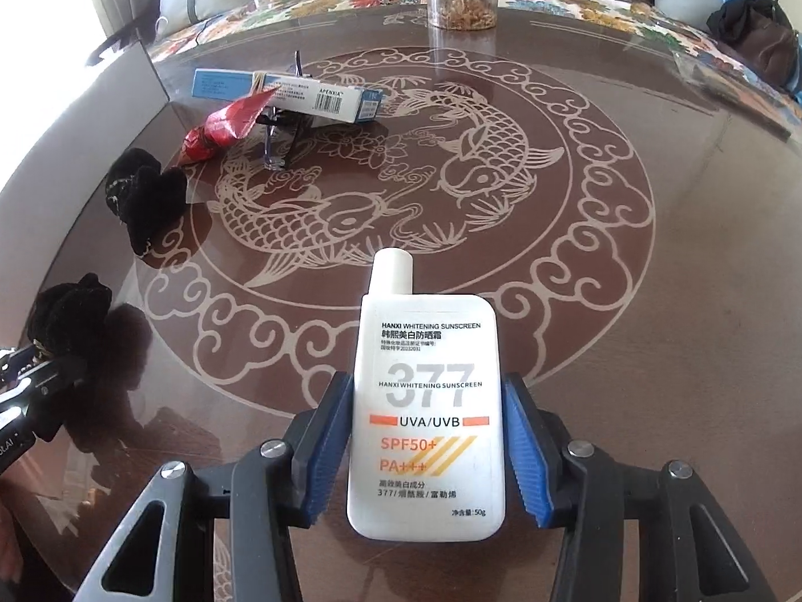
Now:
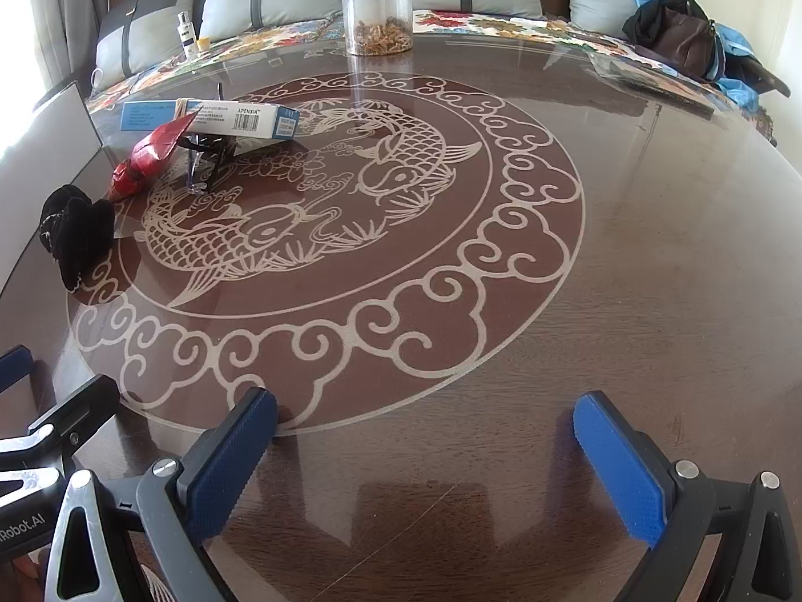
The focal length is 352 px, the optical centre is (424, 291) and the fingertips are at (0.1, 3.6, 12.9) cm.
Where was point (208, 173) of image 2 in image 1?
[286, 147]
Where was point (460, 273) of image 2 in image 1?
[530, 292]
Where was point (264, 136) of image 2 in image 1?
[346, 120]
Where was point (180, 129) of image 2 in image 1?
[259, 107]
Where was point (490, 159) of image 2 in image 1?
[571, 168]
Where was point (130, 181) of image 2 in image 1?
[203, 149]
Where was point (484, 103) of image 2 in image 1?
[569, 101]
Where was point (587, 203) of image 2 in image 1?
[657, 230]
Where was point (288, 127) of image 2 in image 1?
[370, 109]
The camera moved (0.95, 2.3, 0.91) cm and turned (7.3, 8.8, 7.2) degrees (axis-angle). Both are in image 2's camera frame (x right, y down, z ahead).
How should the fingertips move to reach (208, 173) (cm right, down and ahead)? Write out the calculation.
Same point in image 1: (286, 147)
Lens distortion: too large to triangulate
Depth by eye ≈ 19.9 cm
Right of the camera ≈ -14.8 cm
Down from the camera ≈ -8.0 cm
Offset = (right, down, depth) − fingertips = (-14.8, -8.0, 19.9) − (0.1, 3.6, 12.9) = (-14.9, -11.6, 7.0) cm
Would closing now pinch that exact spot? no
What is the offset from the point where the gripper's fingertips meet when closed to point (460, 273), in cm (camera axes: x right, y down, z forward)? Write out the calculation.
Same point in image 1: (530, 292)
Lens distortion: small
Without the rotation = (530, 292) rotated by (-7.3, -8.8, -7.2) degrees = (476, 327)
Disparity in y = 327 − 273 = 54 px
Pixels from centre = 327 − 291 = 36 px
Depth = (focal length × move down − pixels from centre × move ahead) / disparity = (352 × 2.3 − 36 × 0.91) / 54 = (809.6 − 32.76) / 54 = 776.84 / 54 = 14.4 cm
Right of the camera = (x − centre x) × depth / focal length = (460 − 424) × 14.4 / 352 = 1.5 cm
Down from the camera = (y − centre y) × depth / focal length = (273 − 291) × 14.4 / 352 = -0.7 cm
Offset = (right, down, depth) − fingertips = (1.5, -0.7, 14.4) − (0.1, 3.6, 12.9) = (1.4, -4.3, 1.5) cm
Would closing now pinch that exact spot? no
